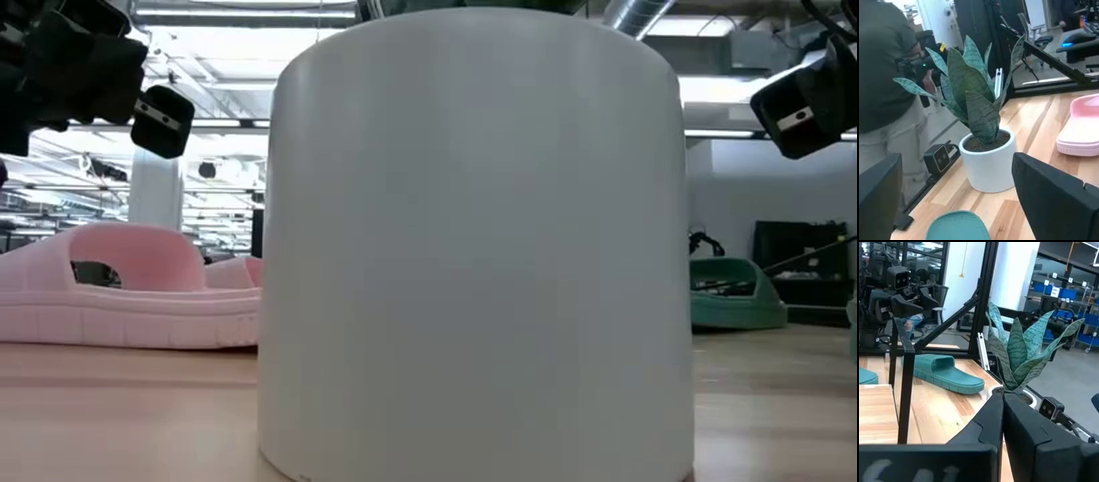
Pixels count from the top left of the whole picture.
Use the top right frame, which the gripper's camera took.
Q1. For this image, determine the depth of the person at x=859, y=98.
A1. 28 inches.

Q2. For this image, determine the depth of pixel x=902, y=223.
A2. 14 inches.

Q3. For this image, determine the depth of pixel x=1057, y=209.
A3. 3 inches.

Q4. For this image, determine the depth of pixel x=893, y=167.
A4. 3 inches.

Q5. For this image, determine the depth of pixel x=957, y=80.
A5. 12 inches.

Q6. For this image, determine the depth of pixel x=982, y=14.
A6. 29 inches.

